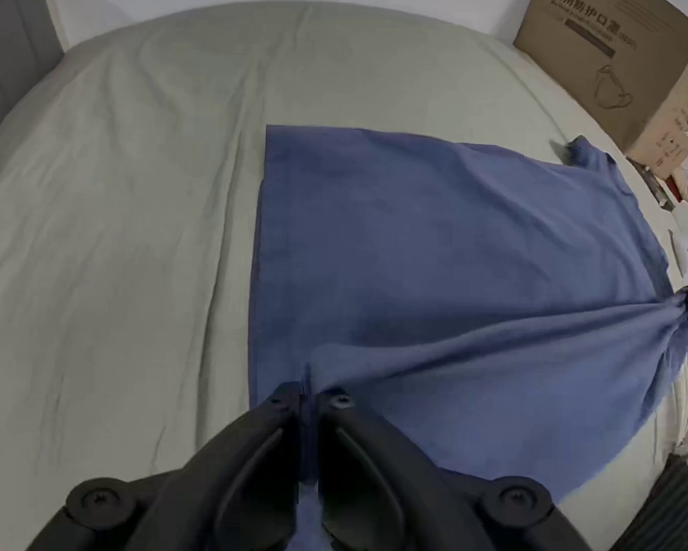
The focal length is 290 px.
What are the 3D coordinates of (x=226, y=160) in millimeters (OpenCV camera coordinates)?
(-100, -100, 222)

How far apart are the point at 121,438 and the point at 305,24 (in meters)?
0.673

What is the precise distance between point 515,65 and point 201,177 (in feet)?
2.647

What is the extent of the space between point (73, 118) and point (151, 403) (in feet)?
1.291

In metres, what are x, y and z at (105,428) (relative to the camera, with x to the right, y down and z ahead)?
(-0.142, 0.097, 0.120)

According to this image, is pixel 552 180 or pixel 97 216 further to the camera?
pixel 552 180

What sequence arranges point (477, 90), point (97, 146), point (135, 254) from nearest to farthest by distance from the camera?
point (135, 254)
point (97, 146)
point (477, 90)

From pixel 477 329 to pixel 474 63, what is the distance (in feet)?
1.853

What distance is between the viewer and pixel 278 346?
6.36 inches

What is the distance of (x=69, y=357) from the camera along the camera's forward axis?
0.428 feet

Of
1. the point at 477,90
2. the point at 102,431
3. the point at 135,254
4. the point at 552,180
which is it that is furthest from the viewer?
the point at 477,90

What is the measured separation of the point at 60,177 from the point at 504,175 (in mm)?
466

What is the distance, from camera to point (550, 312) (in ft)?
0.675

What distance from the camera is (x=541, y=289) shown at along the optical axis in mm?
213

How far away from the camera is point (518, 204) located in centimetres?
24.2

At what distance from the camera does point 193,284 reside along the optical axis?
17.0 cm

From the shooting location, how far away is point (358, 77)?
1.058 ft

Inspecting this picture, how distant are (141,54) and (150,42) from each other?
0.073 metres

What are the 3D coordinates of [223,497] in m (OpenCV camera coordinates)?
(-0.024, 0.048, 0.047)

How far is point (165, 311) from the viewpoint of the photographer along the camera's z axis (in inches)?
6.28

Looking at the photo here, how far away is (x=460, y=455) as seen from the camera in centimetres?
15.1

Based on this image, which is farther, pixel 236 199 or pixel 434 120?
pixel 434 120

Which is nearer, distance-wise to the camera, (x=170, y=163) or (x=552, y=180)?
(x=170, y=163)
